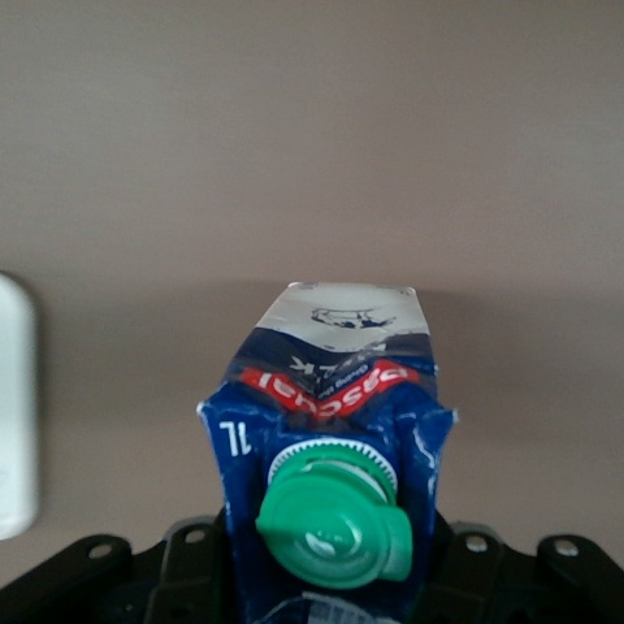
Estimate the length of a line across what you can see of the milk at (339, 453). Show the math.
True span: about 6.2 cm
Edges: (215, 453), (441, 453)
Span in pixels = 441 - 215 = 226 px
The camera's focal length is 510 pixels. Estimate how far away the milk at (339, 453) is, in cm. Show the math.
Depth = focal length * true span / span in pixels = 510 * 6.2 / 226 = 14.0 cm
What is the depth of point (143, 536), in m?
0.417
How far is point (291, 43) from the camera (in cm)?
34.4
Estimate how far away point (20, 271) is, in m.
0.365
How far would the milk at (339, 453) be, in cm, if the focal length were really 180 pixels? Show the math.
Depth = focal length * true span / span in pixels = 180 * 6.2 / 226 = 4.9 cm
